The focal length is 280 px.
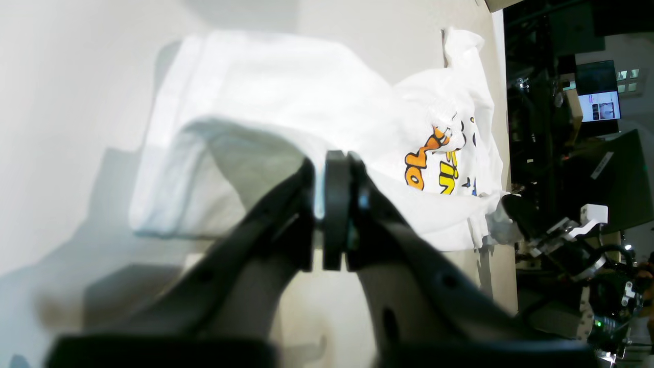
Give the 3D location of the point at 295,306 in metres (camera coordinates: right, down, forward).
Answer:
(-0.025, 0.082, 0.190)

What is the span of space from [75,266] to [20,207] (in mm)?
29

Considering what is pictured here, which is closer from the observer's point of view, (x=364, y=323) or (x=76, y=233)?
(x=76, y=233)

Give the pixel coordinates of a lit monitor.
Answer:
(603, 99)

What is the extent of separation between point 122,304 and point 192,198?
0.181 ft

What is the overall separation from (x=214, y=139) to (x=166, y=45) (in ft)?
0.18

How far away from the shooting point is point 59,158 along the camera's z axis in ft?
0.36

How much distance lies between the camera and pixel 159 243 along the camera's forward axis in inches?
5.29

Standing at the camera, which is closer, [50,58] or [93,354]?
[93,354]

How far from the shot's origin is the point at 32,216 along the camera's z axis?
10.3cm

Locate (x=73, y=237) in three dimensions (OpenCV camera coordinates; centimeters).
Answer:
(-10.6, 2.1, 11.2)

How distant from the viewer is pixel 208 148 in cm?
14.6

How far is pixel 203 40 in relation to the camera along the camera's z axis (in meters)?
0.15

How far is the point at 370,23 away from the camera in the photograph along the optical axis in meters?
0.29

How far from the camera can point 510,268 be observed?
616 millimetres

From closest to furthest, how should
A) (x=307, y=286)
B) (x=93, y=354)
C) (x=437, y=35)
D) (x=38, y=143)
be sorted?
(x=93, y=354) < (x=38, y=143) < (x=307, y=286) < (x=437, y=35)

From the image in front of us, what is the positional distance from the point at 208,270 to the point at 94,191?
0.09 m

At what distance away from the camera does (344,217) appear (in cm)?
9.7
